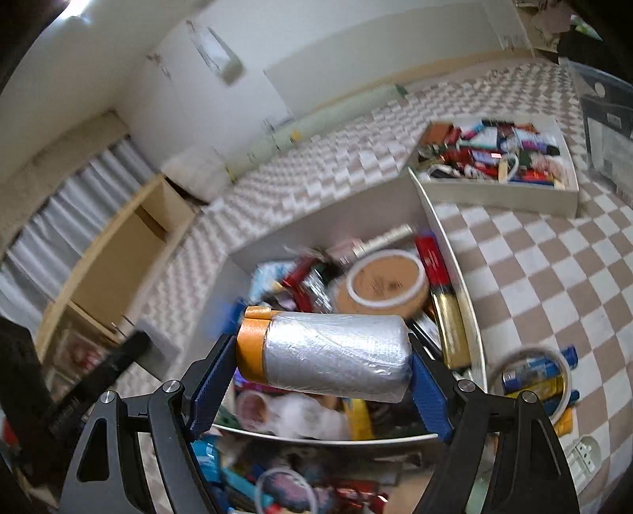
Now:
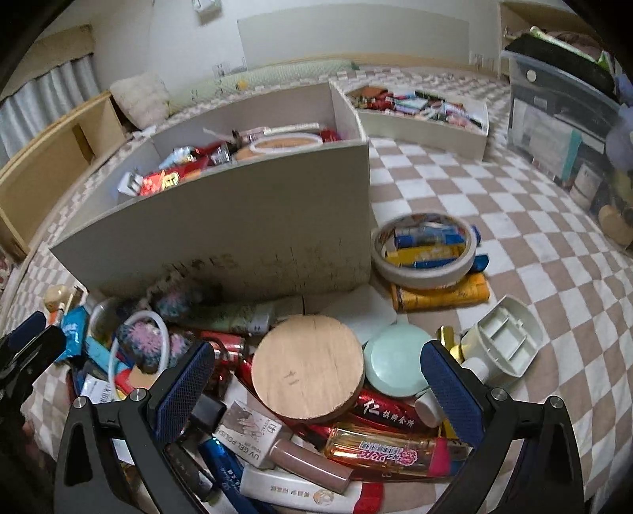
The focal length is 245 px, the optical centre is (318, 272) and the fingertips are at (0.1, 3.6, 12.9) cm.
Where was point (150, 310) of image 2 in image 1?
[291, 468]
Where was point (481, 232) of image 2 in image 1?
[578, 350]
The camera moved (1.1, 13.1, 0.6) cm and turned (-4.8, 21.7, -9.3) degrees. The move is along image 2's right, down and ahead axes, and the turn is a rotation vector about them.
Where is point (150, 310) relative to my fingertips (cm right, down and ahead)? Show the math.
Same point in image 1: (291, 468)
Lens distortion: too large to triangulate
Estimated depth ≈ 16.0 cm
Right of the camera ≈ -13.5 cm
Down from the camera ≈ 3.1 cm
Offset = (right, down, depth) − fingertips = (-13.5, 3.1, 16.0) − (0.1, 3.6, 12.9) = (-13.6, -0.5, 3.1) cm
Between the fingers? no
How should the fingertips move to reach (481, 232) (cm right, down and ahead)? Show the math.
Same point in image 1: (578, 350)
Lens distortion: too large to triangulate
Estimated depth ≈ 20.0 cm
Right of the camera ≈ 16.0 cm
Down from the camera ≈ -3.9 cm
Offset = (right, down, depth) − fingertips = (16.0, -3.9, 20.0) − (0.1, 3.6, 12.9) = (15.9, -7.5, 7.1) cm
Between the fingers? no
